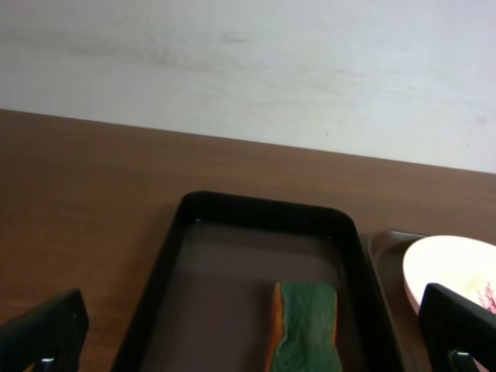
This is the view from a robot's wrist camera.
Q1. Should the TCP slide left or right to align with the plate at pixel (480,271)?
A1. Right.

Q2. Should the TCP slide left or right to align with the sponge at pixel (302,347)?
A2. Right.

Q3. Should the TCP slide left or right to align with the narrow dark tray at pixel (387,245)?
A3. Right.

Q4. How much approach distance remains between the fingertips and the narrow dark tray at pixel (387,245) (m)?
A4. 0.261 m.

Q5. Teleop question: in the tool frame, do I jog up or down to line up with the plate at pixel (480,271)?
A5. Down.

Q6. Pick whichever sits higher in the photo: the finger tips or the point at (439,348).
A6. The finger tips.

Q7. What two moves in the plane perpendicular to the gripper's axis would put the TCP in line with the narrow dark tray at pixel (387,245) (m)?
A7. 0.157 m right, then 0.170 m down.

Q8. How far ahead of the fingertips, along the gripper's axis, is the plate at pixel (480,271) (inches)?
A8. 8.9 in.

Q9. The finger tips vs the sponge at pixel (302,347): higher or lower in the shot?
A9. Higher.

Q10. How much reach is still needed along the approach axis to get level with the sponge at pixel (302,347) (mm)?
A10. 95 mm.

